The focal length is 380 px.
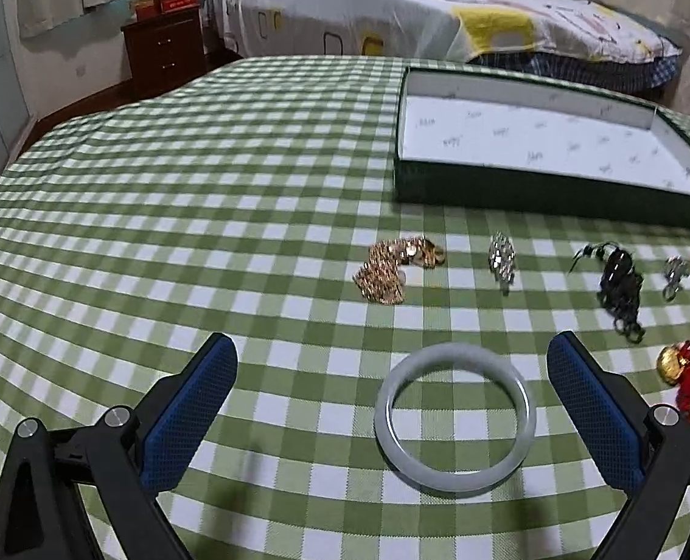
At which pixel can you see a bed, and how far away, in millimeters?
[423, 14], 538 millimeters

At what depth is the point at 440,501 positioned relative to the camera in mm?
127

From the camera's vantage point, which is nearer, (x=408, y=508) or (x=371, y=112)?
(x=408, y=508)

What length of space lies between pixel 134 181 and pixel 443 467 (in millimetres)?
316

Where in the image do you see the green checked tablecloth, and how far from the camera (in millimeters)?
(178,228), 243 millimeters

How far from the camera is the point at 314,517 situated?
0.13 m

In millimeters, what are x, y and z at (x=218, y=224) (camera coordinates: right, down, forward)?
(-86, -35, 243)

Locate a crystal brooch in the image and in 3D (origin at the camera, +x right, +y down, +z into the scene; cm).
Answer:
[502, 258], at (8.9, -1.1, 19.9)

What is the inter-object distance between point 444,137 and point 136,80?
2092mm

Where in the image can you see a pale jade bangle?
(453,418)

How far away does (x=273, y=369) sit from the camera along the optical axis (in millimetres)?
172

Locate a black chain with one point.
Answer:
(621, 286)

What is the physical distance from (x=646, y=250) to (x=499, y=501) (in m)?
0.21

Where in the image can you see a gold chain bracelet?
[395, 268]

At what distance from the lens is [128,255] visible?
0.23 meters

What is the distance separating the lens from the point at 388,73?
18.97 inches

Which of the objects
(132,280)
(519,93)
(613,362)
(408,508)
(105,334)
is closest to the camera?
(408,508)

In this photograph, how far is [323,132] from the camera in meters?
0.32

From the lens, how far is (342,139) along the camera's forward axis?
0.31m

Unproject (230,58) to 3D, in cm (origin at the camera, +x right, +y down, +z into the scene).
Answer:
(-77.7, -136.7, 200.3)

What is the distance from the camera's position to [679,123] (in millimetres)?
396

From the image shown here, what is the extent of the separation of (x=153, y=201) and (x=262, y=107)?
0.570 ft

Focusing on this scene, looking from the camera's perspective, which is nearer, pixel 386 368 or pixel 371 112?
pixel 386 368
